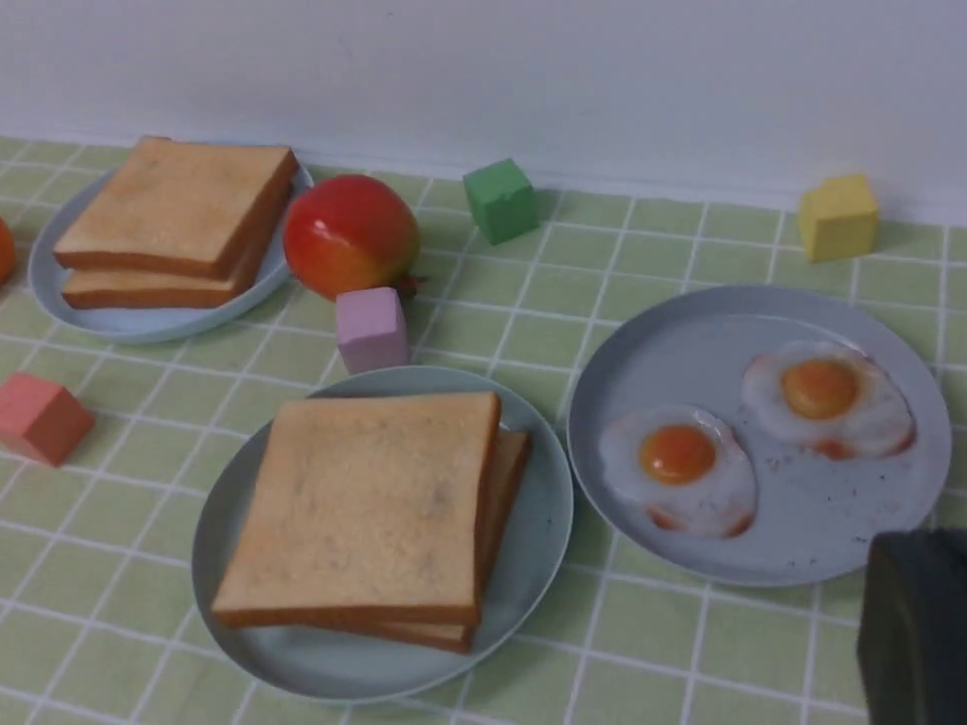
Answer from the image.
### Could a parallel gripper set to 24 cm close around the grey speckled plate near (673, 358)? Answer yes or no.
yes

